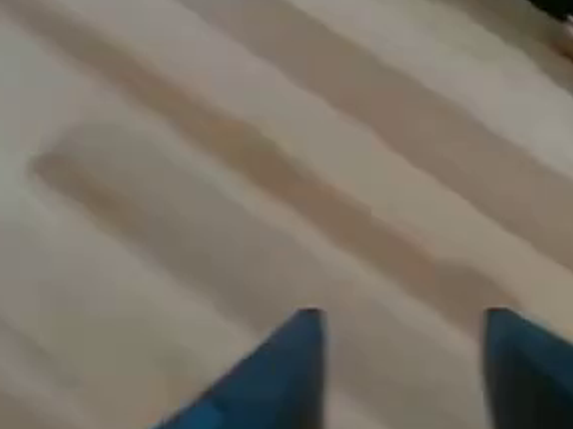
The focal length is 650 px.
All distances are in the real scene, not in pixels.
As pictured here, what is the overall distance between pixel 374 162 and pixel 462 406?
0.093 metres

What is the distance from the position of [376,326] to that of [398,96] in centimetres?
9.1

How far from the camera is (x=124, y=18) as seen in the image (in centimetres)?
25.3

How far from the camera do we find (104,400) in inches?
8.27

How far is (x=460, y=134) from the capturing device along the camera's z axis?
25.0 cm

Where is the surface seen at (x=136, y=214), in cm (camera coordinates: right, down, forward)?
(-5.1, 0.0, 23.0)

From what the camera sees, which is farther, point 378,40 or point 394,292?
point 378,40

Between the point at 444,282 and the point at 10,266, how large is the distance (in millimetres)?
147

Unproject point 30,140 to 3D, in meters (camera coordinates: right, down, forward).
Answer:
(-0.088, -0.026, 0.235)

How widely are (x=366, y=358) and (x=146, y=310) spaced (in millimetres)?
75

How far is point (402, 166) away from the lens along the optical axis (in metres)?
0.244

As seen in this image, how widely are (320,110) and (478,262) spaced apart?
8.2cm

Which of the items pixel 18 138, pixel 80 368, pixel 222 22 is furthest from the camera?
pixel 222 22

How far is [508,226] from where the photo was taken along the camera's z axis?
0.240 metres

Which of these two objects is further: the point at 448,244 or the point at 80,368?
the point at 448,244

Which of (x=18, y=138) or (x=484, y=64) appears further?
(x=484, y=64)

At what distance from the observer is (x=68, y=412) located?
208mm

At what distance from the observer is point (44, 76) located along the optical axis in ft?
0.798

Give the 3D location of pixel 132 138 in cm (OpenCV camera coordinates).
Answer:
(-5.4, -2.7, 23.8)

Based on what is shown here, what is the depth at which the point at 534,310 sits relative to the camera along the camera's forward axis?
230 mm

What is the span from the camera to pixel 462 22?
0.266m

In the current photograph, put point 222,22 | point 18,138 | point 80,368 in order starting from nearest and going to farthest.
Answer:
point 80,368
point 18,138
point 222,22
